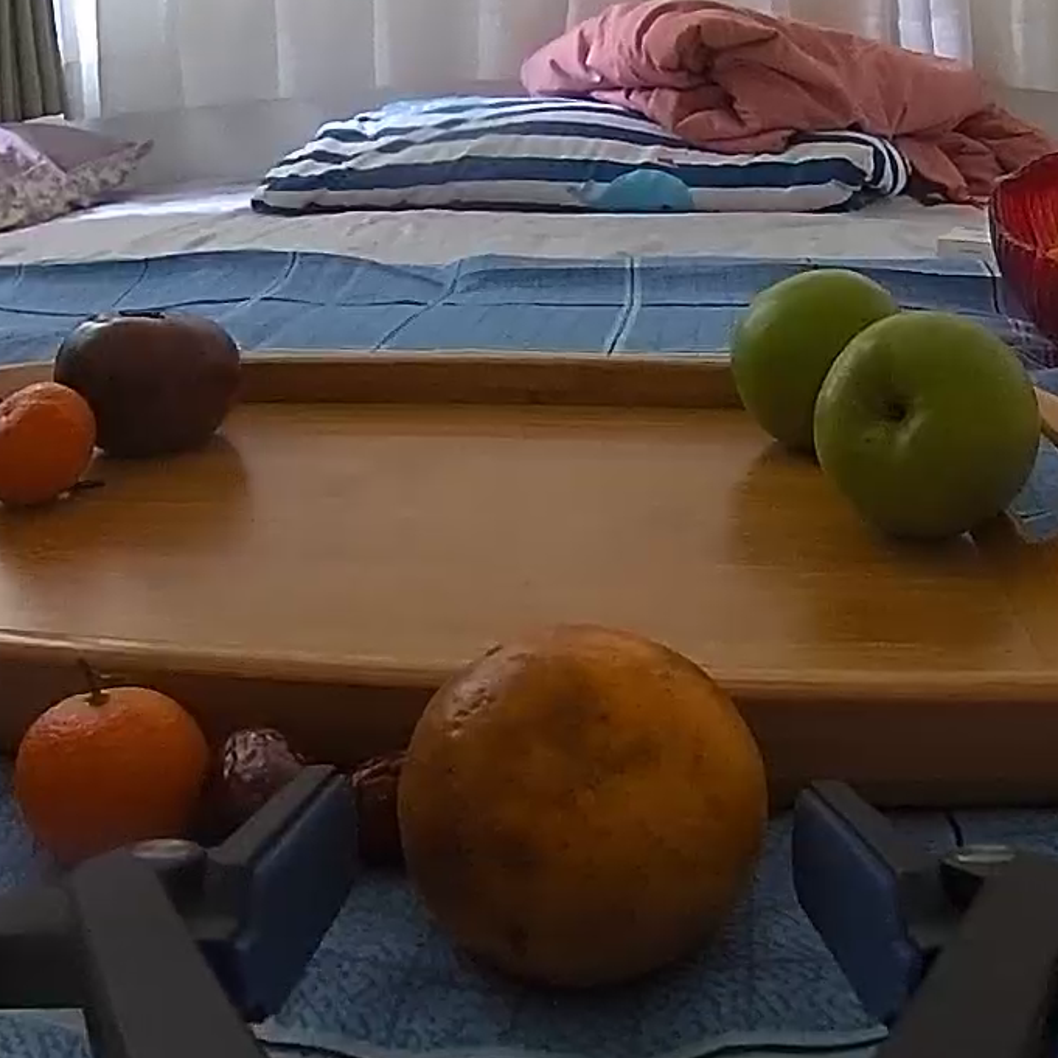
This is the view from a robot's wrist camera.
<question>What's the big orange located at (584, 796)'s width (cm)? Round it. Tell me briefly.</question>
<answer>Probably around 5 cm.</answer>
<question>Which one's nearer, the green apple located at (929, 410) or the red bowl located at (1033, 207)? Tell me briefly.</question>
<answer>It looks like the green apple is nearer.</answer>
